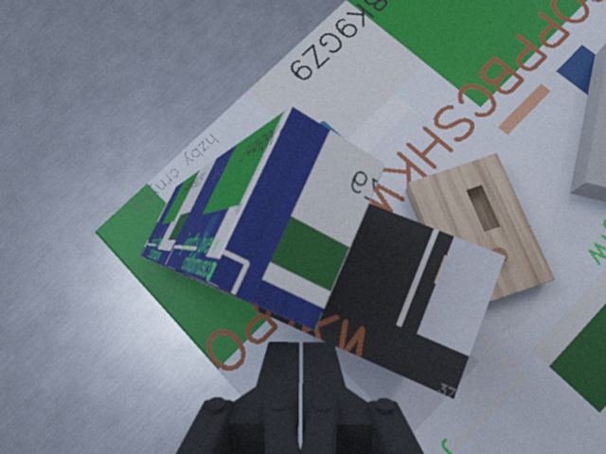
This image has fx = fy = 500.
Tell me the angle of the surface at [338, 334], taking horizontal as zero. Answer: 0°
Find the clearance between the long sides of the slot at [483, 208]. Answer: 1.1 cm
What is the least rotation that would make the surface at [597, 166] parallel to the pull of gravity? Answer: 90°
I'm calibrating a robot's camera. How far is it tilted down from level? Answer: 75°
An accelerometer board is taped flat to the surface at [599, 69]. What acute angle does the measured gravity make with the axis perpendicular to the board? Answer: 90°
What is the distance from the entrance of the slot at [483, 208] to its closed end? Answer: 1.4 cm
